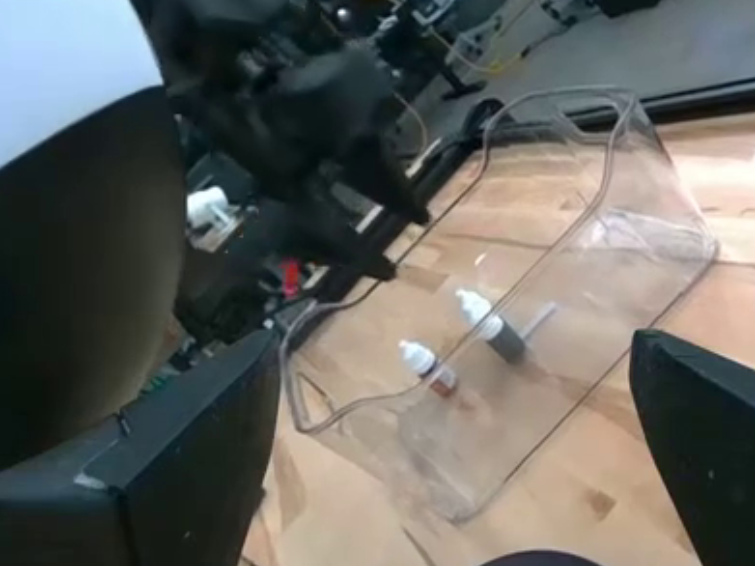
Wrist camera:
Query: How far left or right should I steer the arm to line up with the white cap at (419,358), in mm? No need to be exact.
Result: 5 mm left
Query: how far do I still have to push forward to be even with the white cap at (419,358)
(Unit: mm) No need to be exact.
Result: 296 mm
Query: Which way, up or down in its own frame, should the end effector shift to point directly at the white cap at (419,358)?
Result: down
